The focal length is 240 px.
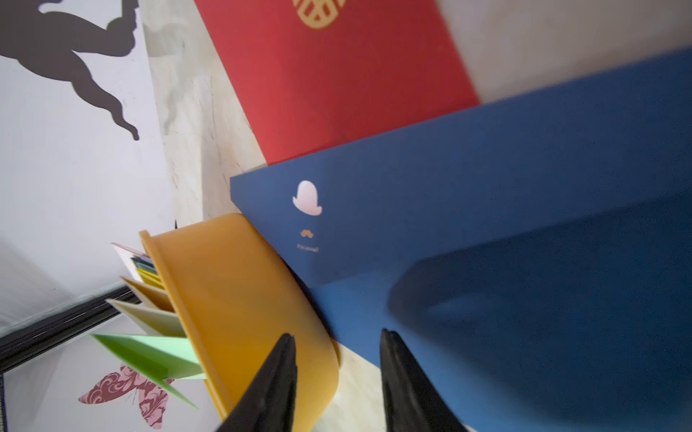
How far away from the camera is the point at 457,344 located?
0.089 metres

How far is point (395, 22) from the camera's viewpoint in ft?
0.230

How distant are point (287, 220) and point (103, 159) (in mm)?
390

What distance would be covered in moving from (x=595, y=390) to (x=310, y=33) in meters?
0.135

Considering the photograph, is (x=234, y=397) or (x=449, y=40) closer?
(x=449, y=40)

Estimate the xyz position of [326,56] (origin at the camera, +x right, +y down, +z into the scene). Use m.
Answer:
(-0.004, -0.053, 0.091)

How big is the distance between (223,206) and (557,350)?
248mm

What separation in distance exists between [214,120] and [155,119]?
0.242 metres

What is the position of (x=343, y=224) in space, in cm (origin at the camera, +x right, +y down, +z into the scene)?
(0.3, 0.7, 10.8)

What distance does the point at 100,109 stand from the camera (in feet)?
1.013

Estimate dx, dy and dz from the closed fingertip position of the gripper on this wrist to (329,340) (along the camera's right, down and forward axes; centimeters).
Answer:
(-0.6, 2.7, 5.6)

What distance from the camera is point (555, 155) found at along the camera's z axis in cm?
5.1

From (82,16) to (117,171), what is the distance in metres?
0.211

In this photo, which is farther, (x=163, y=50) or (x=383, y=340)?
(x=163, y=50)

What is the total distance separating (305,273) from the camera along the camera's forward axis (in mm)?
148

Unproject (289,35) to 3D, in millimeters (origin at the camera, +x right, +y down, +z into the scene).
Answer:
(-20, -67, 102)

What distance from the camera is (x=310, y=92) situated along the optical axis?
0.104 meters

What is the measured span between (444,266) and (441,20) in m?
0.067

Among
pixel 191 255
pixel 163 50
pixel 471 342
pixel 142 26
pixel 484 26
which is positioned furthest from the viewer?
pixel 142 26

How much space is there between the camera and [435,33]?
0.064 m

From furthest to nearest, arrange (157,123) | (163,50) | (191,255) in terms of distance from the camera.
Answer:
(157,123)
(163,50)
(191,255)

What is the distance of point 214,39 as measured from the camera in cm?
14.7

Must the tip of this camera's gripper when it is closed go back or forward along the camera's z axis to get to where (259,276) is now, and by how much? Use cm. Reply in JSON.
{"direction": "forward", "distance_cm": 4.2}

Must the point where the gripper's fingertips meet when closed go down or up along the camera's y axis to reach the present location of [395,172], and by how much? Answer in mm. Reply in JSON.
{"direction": "up", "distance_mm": 62}

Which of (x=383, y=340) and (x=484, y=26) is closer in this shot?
(x=484, y=26)

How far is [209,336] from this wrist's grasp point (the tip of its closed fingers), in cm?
5.7

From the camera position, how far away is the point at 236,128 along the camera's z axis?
0.166 m
